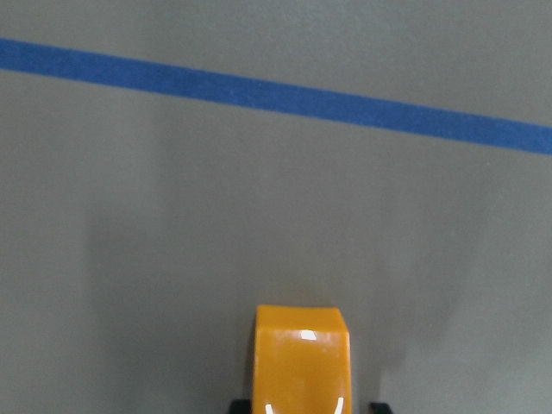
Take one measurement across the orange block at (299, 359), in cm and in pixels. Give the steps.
True span ≈ 3.1 cm
Endpoints: (254, 359), (349, 359)
Span in pixels = 349 − 254 = 95 px
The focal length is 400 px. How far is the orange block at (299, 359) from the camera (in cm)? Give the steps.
Depth = focal length × true span / span in pixels = 400 × 3.1 / 95 = 13.1 cm
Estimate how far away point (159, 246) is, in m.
0.147
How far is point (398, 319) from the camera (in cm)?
15.5
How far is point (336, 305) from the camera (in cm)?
15.3
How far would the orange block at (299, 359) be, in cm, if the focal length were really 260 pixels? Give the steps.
Depth = focal length × true span / span in pixels = 260 × 3.1 / 95 = 8.5 cm
